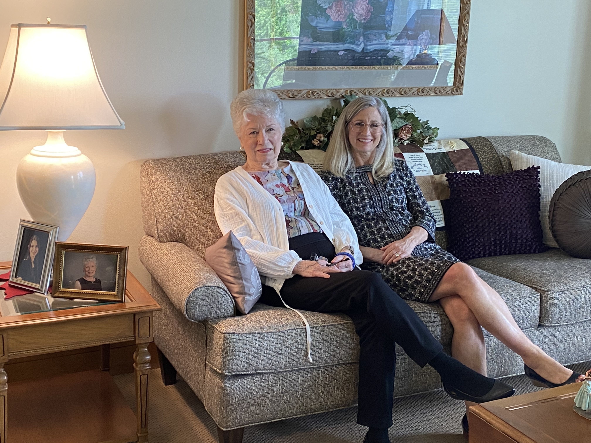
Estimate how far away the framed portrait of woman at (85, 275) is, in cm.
201.0
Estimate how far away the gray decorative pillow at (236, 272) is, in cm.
206.1
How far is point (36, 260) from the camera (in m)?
2.061
